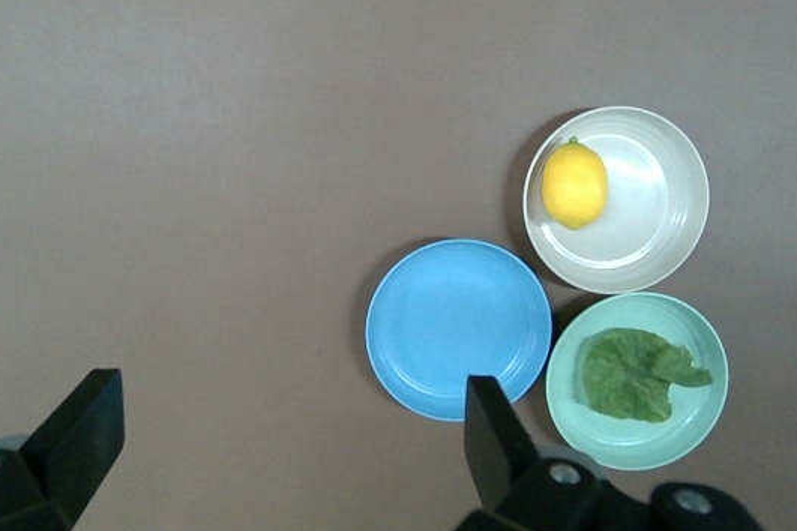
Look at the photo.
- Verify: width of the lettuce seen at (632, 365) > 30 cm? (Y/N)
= N
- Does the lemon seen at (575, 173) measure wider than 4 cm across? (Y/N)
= Y
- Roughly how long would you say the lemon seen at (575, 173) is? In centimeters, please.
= 9.4
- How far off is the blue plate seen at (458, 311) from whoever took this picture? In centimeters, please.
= 62.9
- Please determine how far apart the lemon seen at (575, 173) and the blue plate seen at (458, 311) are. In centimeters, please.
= 18.9
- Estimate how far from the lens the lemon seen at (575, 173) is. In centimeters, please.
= 57.3
